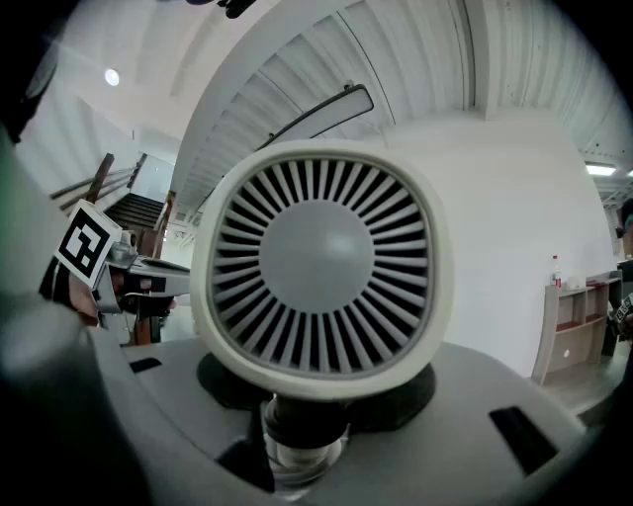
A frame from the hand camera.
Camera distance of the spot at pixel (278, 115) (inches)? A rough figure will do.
The spot at pixel (278, 115) is at a depth of 41 in.
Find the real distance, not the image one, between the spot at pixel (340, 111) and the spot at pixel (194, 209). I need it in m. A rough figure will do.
Taking depth into account, the spot at pixel (340, 111) and the spot at pixel (194, 209) are 3.47 m apart.
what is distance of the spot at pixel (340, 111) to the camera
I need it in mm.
Measured from the camera, the spot at pixel (340, 111) is 767 mm away.
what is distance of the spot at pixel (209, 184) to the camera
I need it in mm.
Seen from the camera, the spot at pixel (209, 184) lies at a depth of 1981 mm.
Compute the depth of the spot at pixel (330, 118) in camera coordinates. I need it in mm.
The spot at pixel (330, 118) lies at roughly 824 mm from the camera.
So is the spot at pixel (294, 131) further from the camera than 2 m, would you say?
No.
